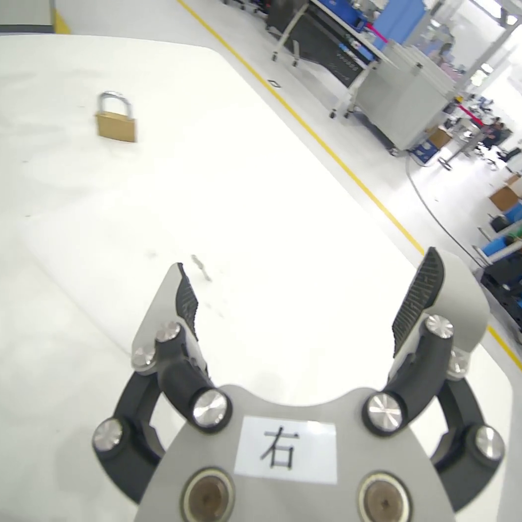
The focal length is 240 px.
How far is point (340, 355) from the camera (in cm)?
28.5
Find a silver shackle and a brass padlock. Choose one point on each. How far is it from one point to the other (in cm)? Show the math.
Silver shackle: pixel (119, 97), depth ≈ 31.4 cm
Brass padlock: pixel (113, 125), depth ≈ 29.3 cm
Offset across the image ≈ 5.3 cm
Depth offset = 31.4 - 29.3 = 2.1 cm
Straight-line distance = √(offset across the image² + depth offset²) = √(5.3² + 2.1²) = 5.7 cm
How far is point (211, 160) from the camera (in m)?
0.361
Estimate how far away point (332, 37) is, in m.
2.387
